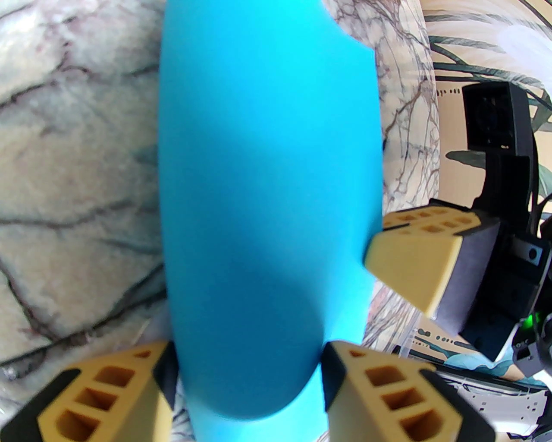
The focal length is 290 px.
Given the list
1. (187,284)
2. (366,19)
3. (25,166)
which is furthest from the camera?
(366,19)

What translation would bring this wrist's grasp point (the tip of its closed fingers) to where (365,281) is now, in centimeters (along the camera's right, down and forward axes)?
(5.5, -1.6, 2.3)

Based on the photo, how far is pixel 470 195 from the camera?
17.38 inches

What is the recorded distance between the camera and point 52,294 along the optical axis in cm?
6.3

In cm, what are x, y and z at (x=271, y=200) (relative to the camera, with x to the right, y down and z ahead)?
(0.6, -0.3, 7.5)

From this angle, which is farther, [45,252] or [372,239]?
[372,239]

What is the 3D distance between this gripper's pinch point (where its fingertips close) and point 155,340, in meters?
0.028

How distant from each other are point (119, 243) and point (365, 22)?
0.209 m

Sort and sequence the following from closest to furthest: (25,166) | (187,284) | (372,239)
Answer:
(25,166)
(187,284)
(372,239)

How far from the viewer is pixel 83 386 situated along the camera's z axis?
0.176 feet

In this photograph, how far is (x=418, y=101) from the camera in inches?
10.82

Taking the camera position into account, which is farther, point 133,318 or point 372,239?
point 372,239

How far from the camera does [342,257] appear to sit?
0.095 metres

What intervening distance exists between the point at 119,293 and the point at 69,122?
0.167 feet

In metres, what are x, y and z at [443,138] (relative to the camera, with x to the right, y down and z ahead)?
(0.379, -0.145, 0.450)

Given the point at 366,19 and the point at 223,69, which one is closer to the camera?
the point at 223,69

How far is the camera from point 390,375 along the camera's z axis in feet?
0.216

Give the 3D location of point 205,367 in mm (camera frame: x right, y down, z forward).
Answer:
(-14, 49, 80)

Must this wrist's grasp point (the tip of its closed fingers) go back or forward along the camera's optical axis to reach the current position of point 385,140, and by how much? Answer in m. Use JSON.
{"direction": "forward", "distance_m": 0.110}

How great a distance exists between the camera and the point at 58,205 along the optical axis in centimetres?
6.2

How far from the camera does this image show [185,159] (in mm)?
69

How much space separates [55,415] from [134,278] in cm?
5.0

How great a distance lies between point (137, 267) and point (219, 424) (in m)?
0.069

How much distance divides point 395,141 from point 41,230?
250mm

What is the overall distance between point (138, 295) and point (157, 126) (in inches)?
2.04

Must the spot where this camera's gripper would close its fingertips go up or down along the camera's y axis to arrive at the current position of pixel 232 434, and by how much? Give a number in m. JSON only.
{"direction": "down", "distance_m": 0.044}

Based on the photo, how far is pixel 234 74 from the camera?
0.212 feet
